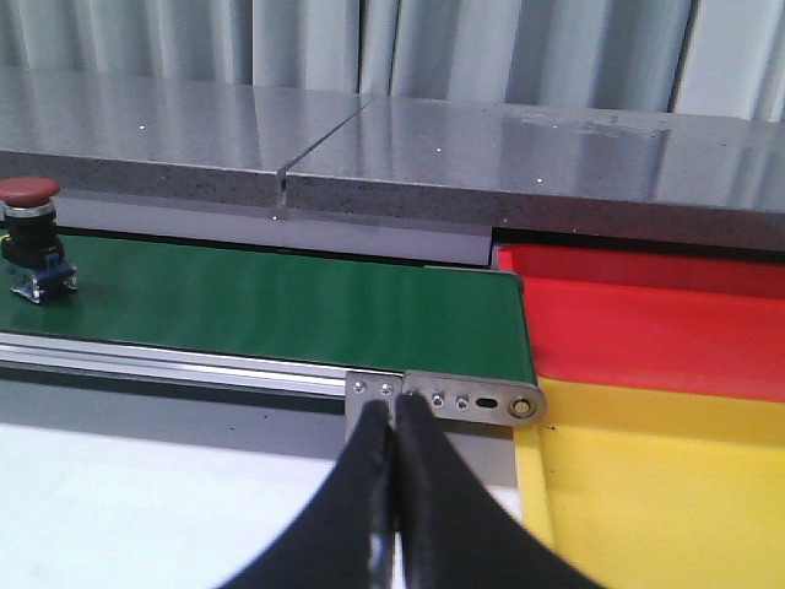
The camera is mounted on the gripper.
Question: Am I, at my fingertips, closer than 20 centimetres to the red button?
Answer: Nope.

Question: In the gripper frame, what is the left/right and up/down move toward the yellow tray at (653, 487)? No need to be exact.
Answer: 15 centimetres to the right, 17 centimetres down.

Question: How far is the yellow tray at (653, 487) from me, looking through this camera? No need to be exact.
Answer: 36 centimetres.

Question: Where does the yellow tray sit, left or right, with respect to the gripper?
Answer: Right.

